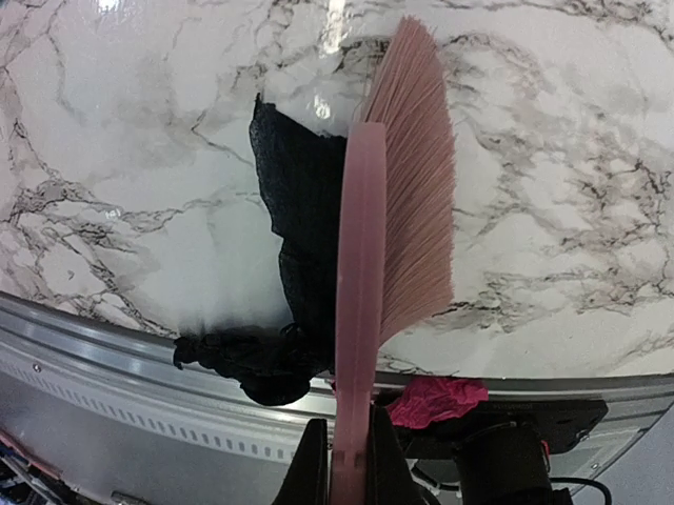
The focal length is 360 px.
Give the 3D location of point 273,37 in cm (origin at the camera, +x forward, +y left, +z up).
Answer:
(12.1, 2.1, 8.1)

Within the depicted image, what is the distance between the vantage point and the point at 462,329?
18.2 cm

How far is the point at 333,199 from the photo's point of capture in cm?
14.3

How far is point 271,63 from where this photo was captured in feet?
0.412

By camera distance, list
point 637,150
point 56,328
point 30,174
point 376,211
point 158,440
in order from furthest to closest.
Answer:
point 158,440
point 56,328
point 30,174
point 637,150
point 376,211

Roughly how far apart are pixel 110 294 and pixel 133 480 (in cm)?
35.8

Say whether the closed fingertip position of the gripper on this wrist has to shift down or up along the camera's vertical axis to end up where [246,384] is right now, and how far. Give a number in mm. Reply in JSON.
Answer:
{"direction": "down", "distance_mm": 20}

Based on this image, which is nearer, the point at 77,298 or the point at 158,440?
the point at 77,298

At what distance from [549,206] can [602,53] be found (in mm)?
75

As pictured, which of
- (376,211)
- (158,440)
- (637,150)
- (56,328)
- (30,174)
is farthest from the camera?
(158,440)

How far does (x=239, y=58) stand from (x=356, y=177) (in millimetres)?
80

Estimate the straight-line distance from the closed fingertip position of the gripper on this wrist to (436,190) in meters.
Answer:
0.097

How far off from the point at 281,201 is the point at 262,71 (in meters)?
0.054

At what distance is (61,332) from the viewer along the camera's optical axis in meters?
0.224

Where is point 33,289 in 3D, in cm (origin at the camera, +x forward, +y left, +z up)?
(20.2, 21.4, -2.9)

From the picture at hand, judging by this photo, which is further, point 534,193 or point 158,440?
point 158,440

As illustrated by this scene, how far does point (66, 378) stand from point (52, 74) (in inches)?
10.32

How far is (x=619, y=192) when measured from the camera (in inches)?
5.31

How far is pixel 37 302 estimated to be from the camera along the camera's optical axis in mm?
210

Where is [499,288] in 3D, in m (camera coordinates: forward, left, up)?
(0.167, -0.086, -0.020)

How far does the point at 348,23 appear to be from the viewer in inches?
4.57

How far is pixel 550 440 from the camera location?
9.05 inches

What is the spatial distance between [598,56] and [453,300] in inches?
5.31

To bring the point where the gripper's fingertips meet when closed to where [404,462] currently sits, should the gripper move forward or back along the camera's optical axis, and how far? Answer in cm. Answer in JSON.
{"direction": "back", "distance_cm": 2.4}

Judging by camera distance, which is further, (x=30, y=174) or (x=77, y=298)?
(x=77, y=298)

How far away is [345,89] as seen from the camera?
5.08 inches

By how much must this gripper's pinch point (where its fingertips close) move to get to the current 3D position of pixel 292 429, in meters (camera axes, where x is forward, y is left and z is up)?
(0.154, 0.028, -0.083)
